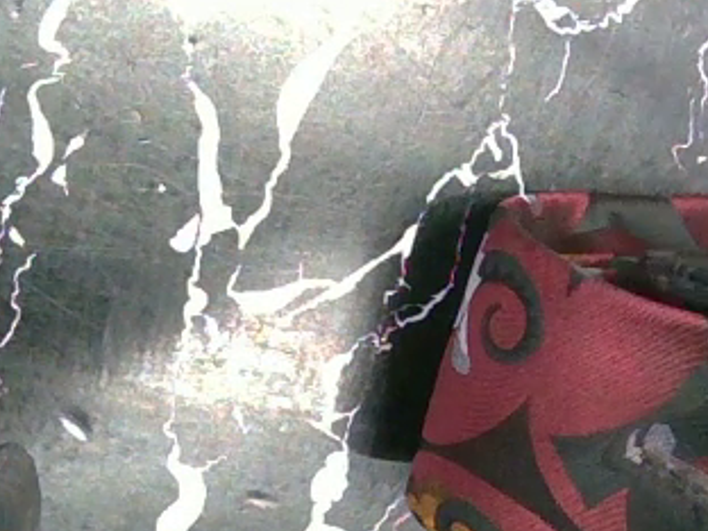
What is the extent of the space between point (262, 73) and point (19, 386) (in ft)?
0.251

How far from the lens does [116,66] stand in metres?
0.182

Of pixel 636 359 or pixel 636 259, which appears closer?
pixel 636 359

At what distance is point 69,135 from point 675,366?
0.118 m

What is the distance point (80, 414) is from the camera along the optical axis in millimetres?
194

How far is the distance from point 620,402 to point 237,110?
0.091 metres

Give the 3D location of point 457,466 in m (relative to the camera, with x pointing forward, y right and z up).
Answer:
(0.197, 0.021, -0.041)

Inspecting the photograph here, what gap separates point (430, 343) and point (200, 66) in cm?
7.9

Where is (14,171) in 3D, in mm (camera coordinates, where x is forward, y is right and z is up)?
(179, -62, 17)

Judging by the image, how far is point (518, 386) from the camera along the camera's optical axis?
188mm

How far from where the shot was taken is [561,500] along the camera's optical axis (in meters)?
0.184

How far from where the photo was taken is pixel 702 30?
229 millimetres

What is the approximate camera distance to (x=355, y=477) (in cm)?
22.2

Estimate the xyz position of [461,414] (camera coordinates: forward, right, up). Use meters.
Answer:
(0.197, 0.022, -0.030)

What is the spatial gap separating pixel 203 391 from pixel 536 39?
0.336 ft

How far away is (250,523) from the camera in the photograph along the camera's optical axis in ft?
0.704

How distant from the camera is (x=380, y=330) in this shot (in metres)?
0.215

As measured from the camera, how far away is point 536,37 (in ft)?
0.700

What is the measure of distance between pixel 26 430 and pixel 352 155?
85 millimetres
